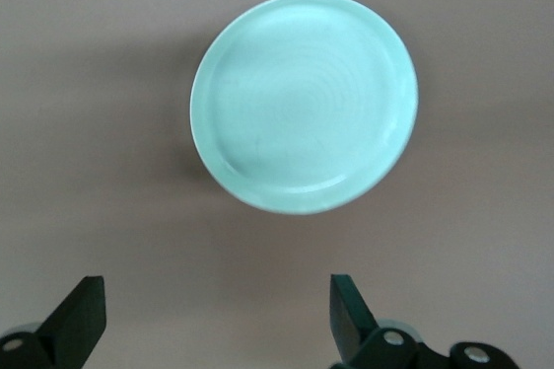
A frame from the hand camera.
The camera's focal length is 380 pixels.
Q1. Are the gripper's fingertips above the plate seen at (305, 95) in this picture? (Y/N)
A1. N.

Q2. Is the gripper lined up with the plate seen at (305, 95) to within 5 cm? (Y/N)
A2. N.

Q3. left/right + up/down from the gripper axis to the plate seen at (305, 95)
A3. 6.3 cm right, then 8.5 cm up.

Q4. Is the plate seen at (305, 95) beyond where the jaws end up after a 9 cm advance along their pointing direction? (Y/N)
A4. Y.

